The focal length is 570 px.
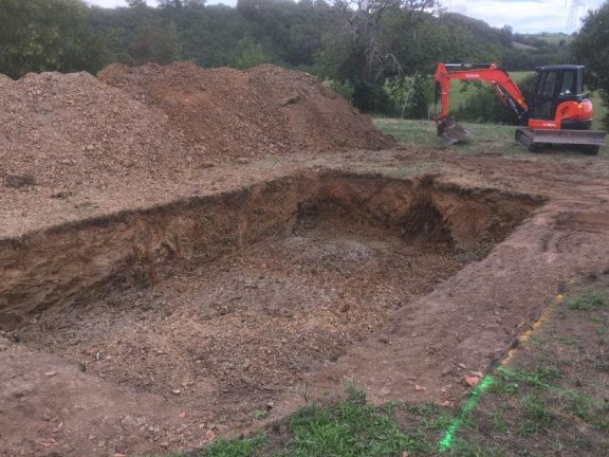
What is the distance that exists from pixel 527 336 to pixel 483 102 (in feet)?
81.6

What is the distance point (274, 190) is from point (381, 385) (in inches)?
232

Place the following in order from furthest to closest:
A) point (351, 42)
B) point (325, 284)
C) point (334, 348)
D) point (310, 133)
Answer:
point (351, 42) > point (310, 133) > point (325, 284) > point (334, 348)

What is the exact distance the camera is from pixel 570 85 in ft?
41.0

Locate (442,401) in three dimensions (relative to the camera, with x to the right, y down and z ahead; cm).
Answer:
(99, 124, 401)

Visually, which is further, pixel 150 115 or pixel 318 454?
pixel 150 115

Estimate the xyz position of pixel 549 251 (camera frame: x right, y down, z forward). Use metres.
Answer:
(3.06, 0.28, 7.02)

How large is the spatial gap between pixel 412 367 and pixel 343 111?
9.78 metres

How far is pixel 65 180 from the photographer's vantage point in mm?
8874

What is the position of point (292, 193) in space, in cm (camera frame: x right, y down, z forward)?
(-22, -63, 1015)

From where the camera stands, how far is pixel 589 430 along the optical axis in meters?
3.62

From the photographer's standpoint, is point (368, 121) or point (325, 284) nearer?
point (325, 284)

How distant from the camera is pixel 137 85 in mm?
11922

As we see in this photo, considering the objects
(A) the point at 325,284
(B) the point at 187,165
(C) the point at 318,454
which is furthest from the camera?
(B) the point at 187,165

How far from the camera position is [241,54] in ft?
105

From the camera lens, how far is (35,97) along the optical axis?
10.2 meters

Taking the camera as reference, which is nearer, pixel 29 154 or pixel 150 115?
pixel 29 154

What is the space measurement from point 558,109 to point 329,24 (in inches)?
614

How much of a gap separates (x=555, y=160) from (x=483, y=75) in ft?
9.19

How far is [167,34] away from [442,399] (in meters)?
28.2

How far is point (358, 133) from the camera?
13.0m

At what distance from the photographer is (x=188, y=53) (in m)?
33.9

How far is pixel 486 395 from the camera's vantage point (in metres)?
4.00
